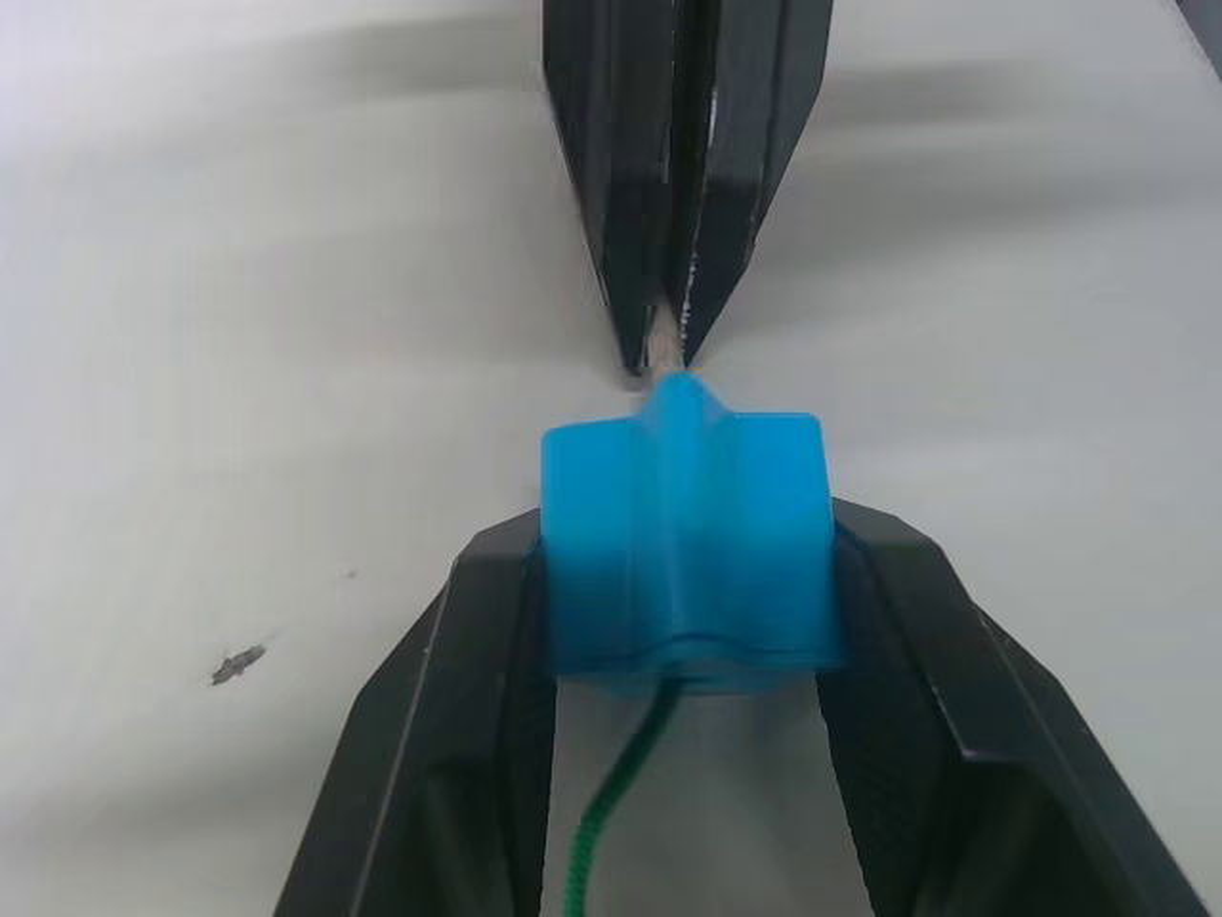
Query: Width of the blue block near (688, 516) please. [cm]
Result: Around 3.0 centimetres
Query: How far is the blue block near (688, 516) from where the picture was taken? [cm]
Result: Around 7.7 centimetres
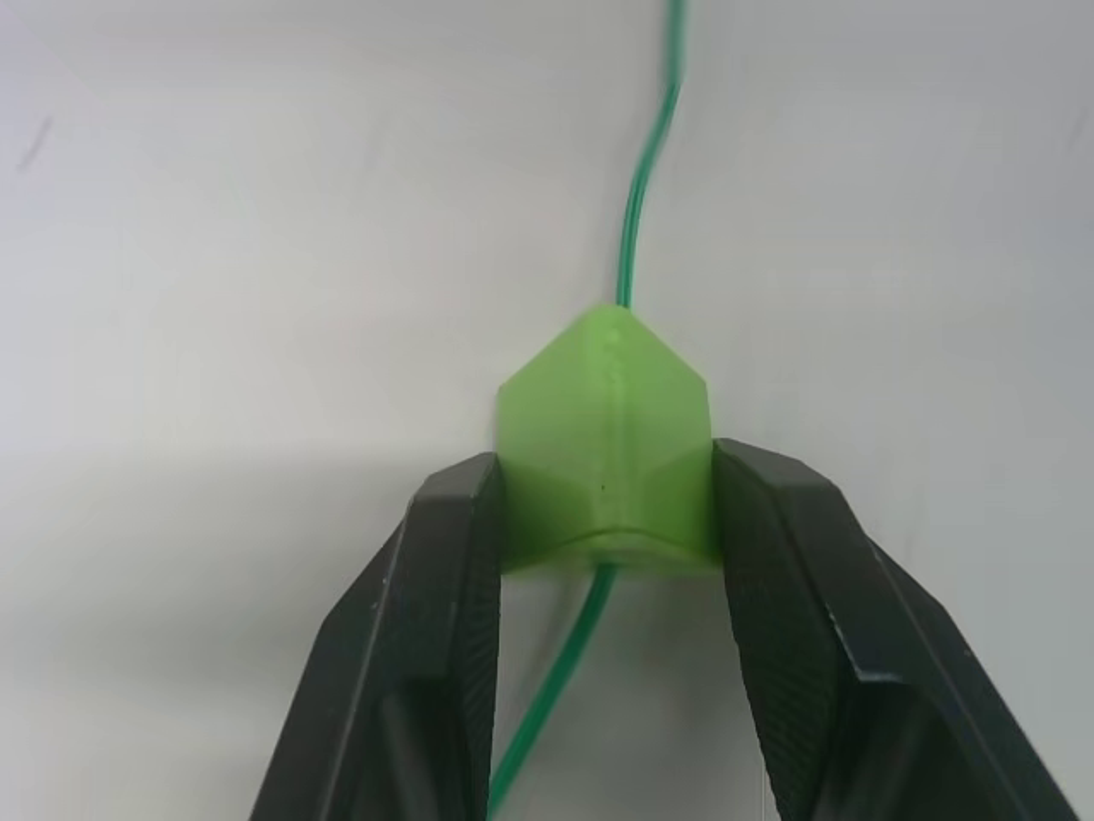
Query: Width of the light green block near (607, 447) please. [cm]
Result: Around 3.0 centimetres
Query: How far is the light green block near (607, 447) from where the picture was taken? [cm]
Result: Around 8.5 centimetres
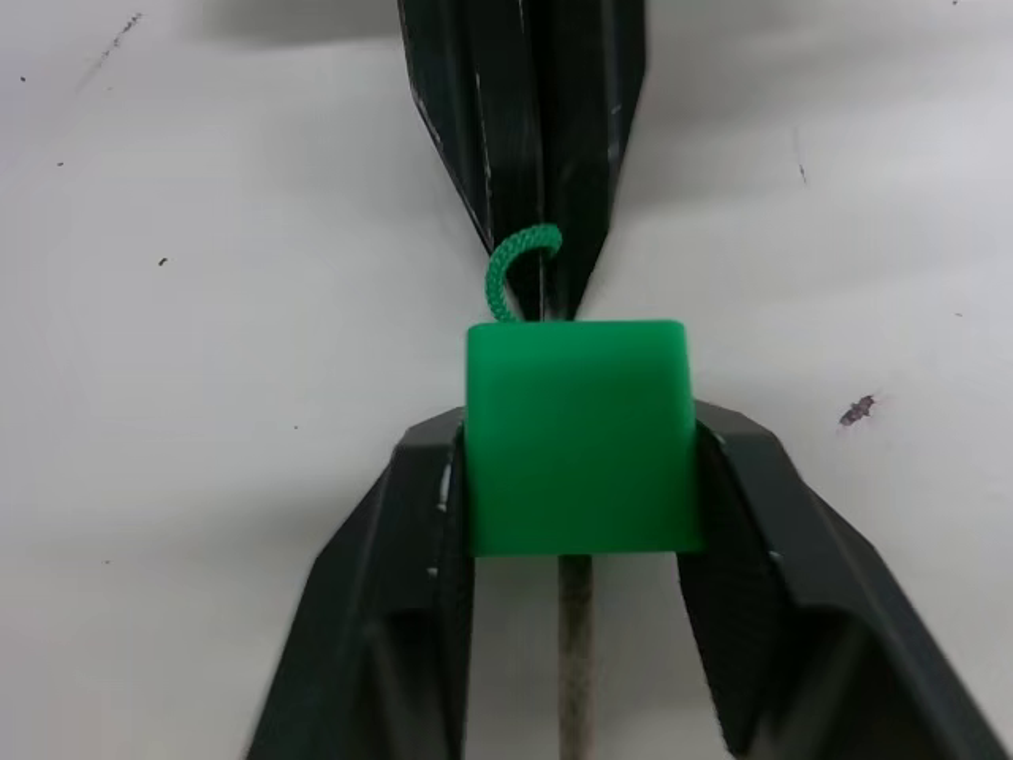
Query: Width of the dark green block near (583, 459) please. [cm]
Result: Around 2.8 centimetres
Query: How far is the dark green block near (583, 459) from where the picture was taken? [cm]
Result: Around 7.6 centimetres
